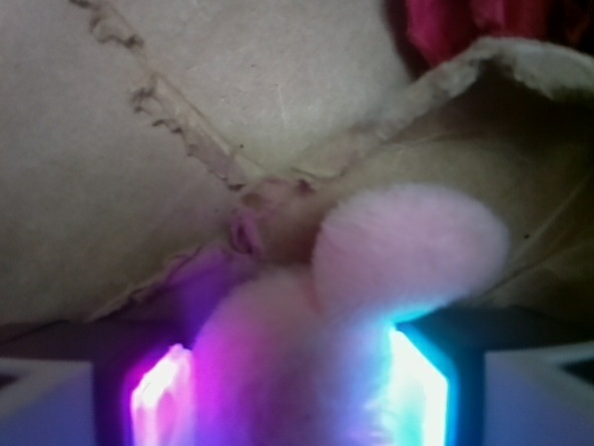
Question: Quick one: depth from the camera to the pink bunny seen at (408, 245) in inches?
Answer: approximately 2.3 inches

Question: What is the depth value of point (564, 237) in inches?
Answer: approximately 2.8 inches

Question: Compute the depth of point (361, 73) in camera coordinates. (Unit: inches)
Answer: approximately 2.4 inches

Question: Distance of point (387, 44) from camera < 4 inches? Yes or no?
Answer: yes

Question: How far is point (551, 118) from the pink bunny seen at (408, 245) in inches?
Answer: approximately 1.6 inches

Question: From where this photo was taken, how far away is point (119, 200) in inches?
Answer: approximately 2.2 inches

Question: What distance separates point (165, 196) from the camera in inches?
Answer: approximately 2.2 inches

